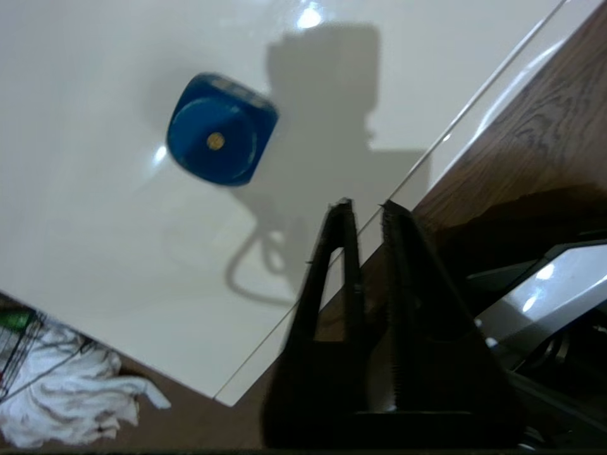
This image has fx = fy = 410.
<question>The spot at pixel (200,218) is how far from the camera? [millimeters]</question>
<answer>about 300 mm</answer>
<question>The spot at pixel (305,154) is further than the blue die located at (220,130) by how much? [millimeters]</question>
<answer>about 55 mm</answer>
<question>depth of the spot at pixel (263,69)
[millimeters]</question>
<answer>about 260 mm</answer>
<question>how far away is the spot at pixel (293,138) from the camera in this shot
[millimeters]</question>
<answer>about 277 mm</answer>
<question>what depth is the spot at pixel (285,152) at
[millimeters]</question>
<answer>about 281 mm</answer>
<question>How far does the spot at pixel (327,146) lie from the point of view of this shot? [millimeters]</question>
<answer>about 279 mm</answer>
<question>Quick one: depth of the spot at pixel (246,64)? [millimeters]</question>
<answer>about 259 mm</answer>
